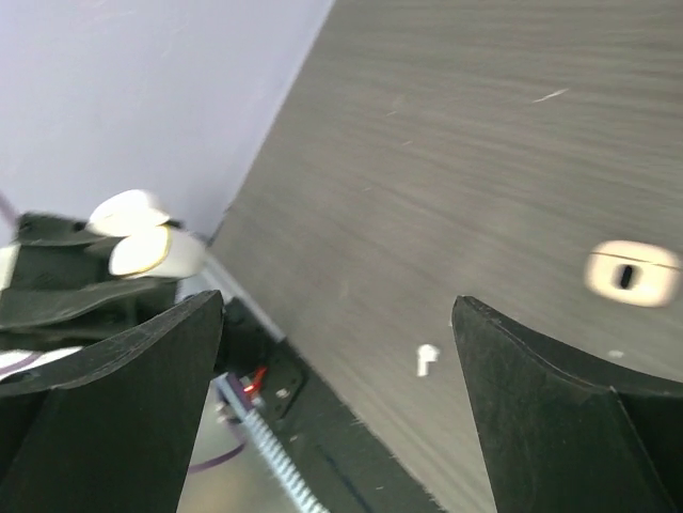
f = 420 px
Now find how far the point at (297, 220) is from the point at (252, 482).
(A) 70.7 cm (B) 34.0 cm
B
Now find how far the point at (30, 201) is from the point at (348, 124).
(A) 47.4 cm (B) 91.5 cm
A
Now find how far the point at (281, 175) is from the point at (188, 439).
(A) 281.0 cm (B) 55.3 cm (C) 95.1 cm (D) 163.5 cm
B
i need the depth for the point at (188, 439)
(A) 7.8 cm (B) 17.8 cm (C) 26.8 cm (D) 11.8 cm
D
